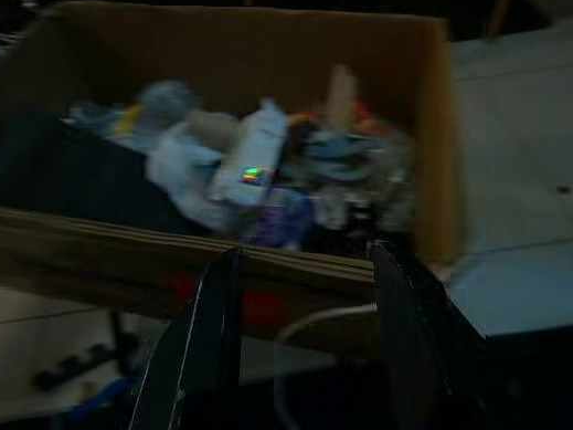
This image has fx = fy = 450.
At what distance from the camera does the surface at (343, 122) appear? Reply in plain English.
The surface at (343, 122) has a depth from the camera of 44.7 centimetres.
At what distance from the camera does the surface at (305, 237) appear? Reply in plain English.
The surface at (305, 237) has a depth from the camera of 37.7 centimetres.
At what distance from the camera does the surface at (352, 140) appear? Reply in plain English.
The surface at (352, 140) has a depth from the camera of 42.0 centimetres.
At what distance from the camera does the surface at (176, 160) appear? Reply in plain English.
The surface at (176, 160) has a depth from the camera of 47.3 centimetres.
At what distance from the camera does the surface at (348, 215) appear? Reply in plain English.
The surface at (348, 215) has a depth from the camera of 39.3 centimetres.
